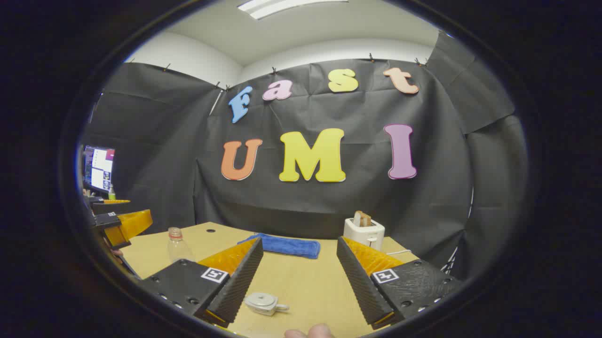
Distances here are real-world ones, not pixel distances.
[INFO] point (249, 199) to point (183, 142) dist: 79.3 cm
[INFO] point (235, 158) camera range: 95.8 cm
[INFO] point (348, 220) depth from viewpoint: 61.5 cm
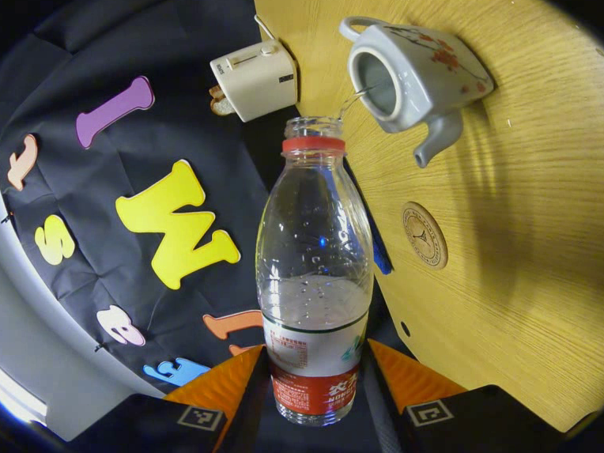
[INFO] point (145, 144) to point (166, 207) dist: 21.7 cm
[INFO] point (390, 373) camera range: 9.2 cm
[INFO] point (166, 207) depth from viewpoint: 60.6 cm
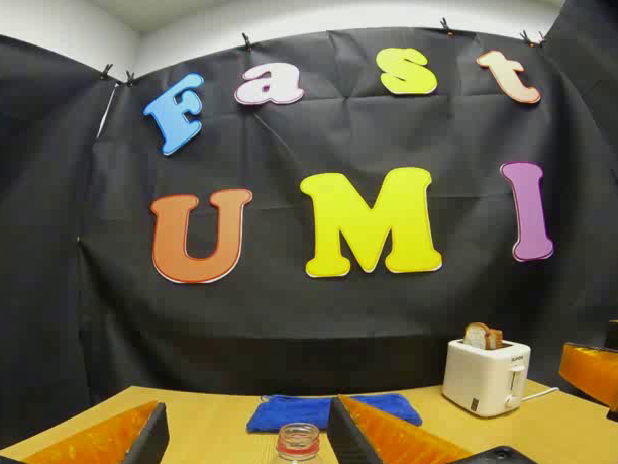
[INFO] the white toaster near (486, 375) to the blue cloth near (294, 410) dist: 37.7 cm
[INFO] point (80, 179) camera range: 83.2 cm
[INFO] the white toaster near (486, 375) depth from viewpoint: 47.9 cm
